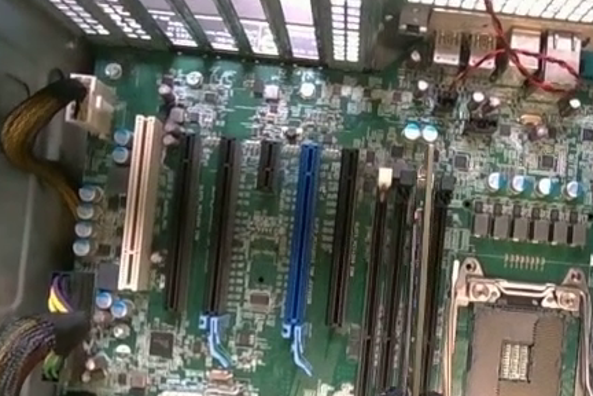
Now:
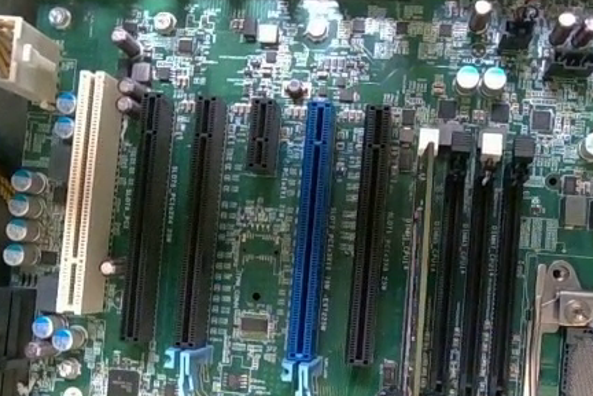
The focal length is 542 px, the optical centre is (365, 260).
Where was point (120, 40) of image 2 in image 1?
[164, 93]
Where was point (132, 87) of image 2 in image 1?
[173, 128]
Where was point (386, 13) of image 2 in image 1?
[356, 81]
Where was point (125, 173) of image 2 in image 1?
[164, 189]
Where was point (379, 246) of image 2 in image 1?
[349, 246]
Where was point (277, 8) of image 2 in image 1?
[278, 74]
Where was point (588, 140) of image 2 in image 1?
[490, 178]
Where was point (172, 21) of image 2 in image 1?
[200, 78]
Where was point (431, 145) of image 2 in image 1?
[387, 179]
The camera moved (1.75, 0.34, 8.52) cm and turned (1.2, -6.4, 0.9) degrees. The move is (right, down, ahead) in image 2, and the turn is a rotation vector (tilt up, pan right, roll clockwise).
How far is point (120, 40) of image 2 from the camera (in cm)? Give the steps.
Match in image 1: (164, 93)
Lens distortion: small
Without the rotation = (164, 93) rotated by (-1.2, 6.4, -0.9) degrees = (229, 113)
Disparity in x = 229 - 120 = 109 px
Pixels from centre = 229 - 365 = -136 px
Depth = (focal length × move right - pixels from centre × move ahead) / disparity = (542 × 1.75 - (-136) × 8.52) / 109 = (948.5 - (-1158.72)) / 109 = 2107.22 / 109 = 19.3 cm
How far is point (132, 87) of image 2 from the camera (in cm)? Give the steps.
Match in image 1: (173, 128)
Lens distortion: small
Without the rotation = (173, 128) rotated by (-1.2, 6.4, -0.9) degrees = (238, 146)
Disparity in x = 238 - 132 = 106 px
Pixels from centre = 238 - 365 = -127 px
Depth = (focal length × move right - pixels from centre × move ahead) / disparity = (542 × 1.75 - (-127) × 8.52) / 106 = (948.5 - (-1082.04)) / 106 = 2030.54 / 106 = 19.2 cm
